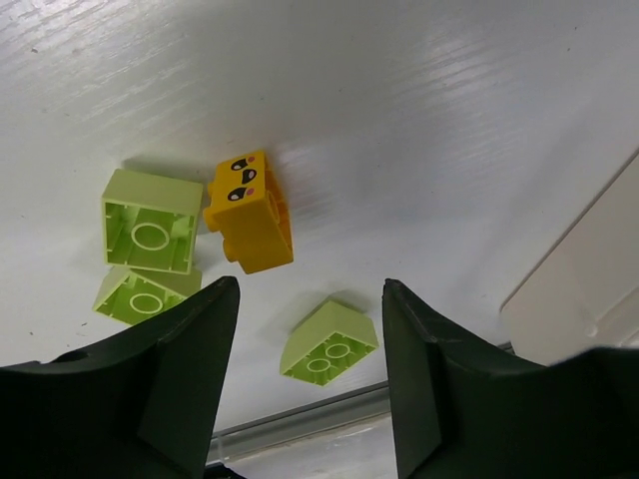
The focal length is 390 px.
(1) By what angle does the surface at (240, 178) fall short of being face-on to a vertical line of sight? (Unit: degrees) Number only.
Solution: 88
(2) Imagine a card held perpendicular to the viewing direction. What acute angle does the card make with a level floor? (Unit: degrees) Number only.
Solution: 42
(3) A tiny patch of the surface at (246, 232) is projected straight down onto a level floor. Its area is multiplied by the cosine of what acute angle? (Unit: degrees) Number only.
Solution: 1
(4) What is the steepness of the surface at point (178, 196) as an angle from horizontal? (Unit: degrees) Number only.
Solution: 89
